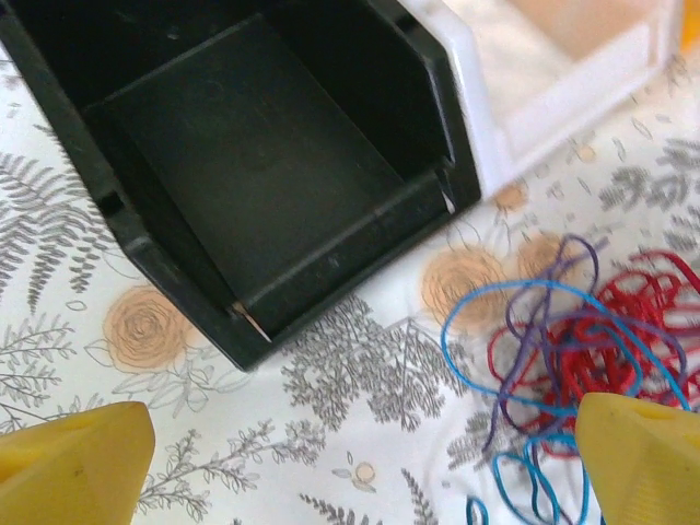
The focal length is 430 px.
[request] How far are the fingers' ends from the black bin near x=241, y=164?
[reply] 15.7 centimeters
